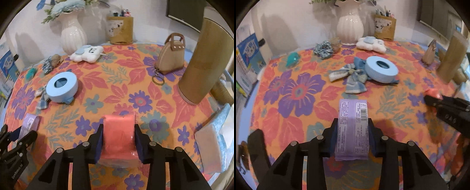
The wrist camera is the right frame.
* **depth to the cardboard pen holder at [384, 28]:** 26.7 centimeters
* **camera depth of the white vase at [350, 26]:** 20.6 centimeters
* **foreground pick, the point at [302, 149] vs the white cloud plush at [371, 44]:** The point at [302, 149]
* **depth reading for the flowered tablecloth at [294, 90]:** 15.7 centimeters
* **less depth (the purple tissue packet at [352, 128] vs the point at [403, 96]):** The purple tissue packet at [352, 128]
